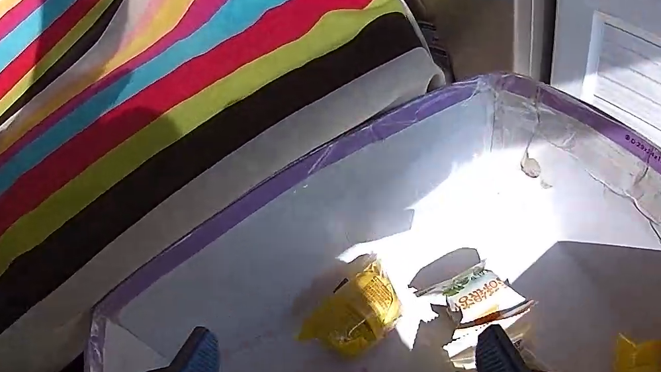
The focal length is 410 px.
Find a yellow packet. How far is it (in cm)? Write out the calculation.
Location: (358, 314)
Edge pixels: (326, 343), (391, 283)
Apparent span = √((391 - 326)² + (343 - 283)²) = 88 px
Actual span ≈ 5.7 cm
Depth = focal length · actual span / apparent span = 410 · 5.7 / 88 = 26.6 cm
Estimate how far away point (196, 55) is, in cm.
29.6
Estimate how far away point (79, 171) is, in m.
0.224
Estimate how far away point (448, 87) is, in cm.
24.5
